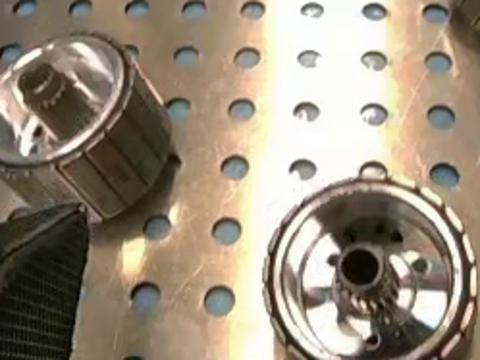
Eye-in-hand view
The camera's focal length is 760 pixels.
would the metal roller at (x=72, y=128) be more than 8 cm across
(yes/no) No.
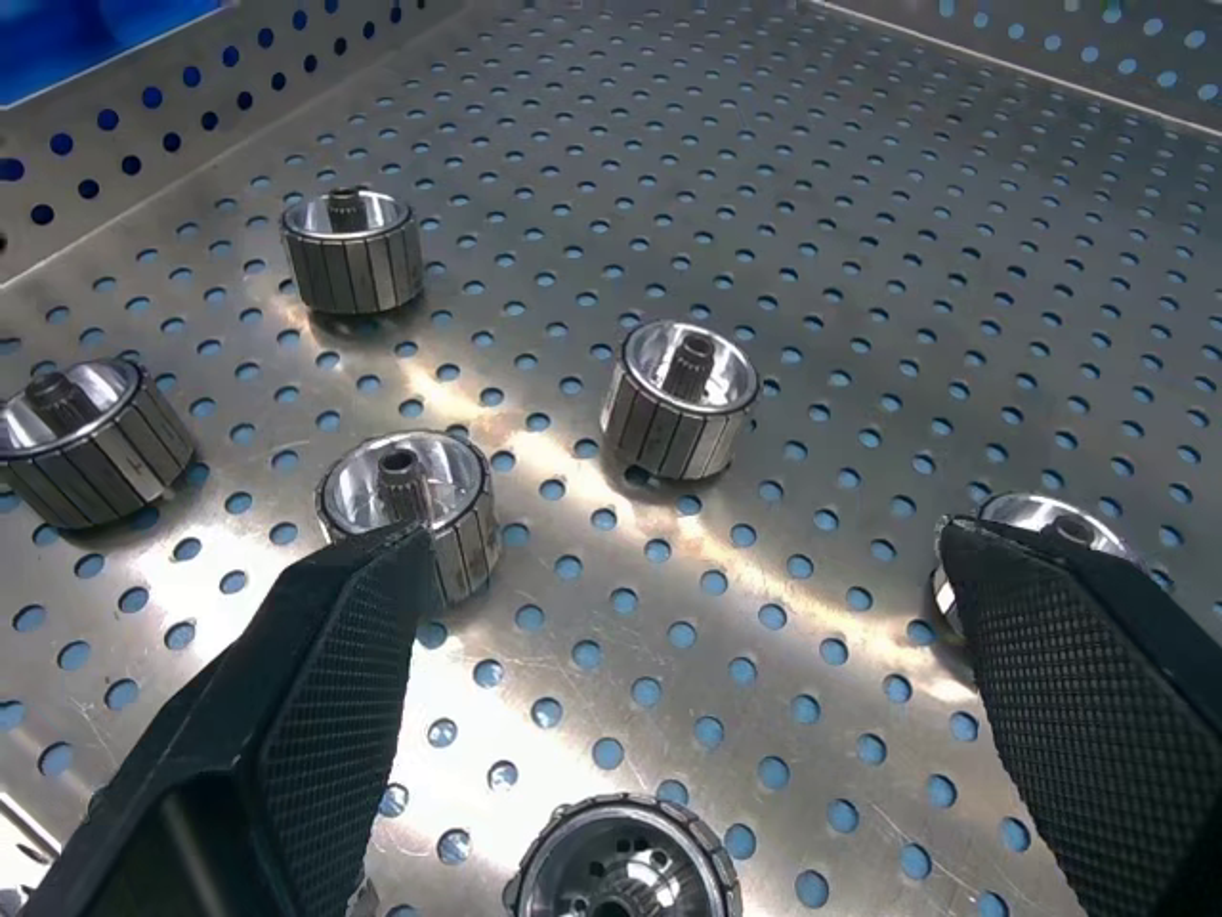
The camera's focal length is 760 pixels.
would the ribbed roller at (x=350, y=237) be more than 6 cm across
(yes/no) No.
